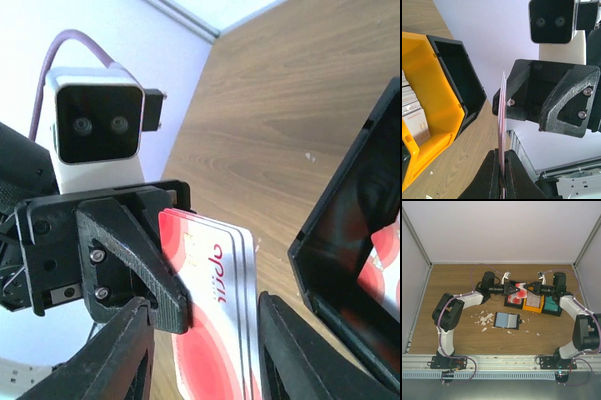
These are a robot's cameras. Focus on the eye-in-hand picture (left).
Operator: The credit cards near (x=215, y=288): less than 10 inches from camera?
Robot: Yes
Operator: Say how far the surface at (x=378, y=192) is from the credit cards near (x=215, y=288). Tell me briefly.
Robot: The Euclidean distance from the surface at (x=378, y=192) to the credit cards near (x=215, y=288) measures 7.4 inches.
Operator: what depth is the surface at (x=378, y=192) at
Tell me briefly.
Robot: The surface at (x=378, y=192) appears at a camera distance of 9.5 inches.
Operator: Please determine how far apart the surface at (x=388, y=267) and the surface at (x=0, y=350) are. Tell me briefly.
Robot: The distance of the surface at (x=388, y=267) from the surface at (x=0, y=350) is about 34.5 inches.
Operator: What depth would a depth sensor at the camera report for the surface at (x=0, y=350)? Tell me briefly.
Robot: The range from the camera to the surface at (x=0, y=350) is 30.6 inches.
Operator: What is the depth value of the surface at (x=352, y=215)? Tell me briefly.
Robot: In camera coordinates, the surface at (x=352, y=215) has a depth of 9.5 inches.
Operator: What distance separates the surface at (x=184, y=152) from the camera? Tell me briefly.
Robot: The estimated depth of the surface at (x=184, y=152) from the camera is 27.6 inches.
Operator: Find the distance between the surface at (x=328, y=142) and the camera. Tell me briefly.
Robot: The range from the camera to the surface at (x=328, y=142) is 13.8 inches.
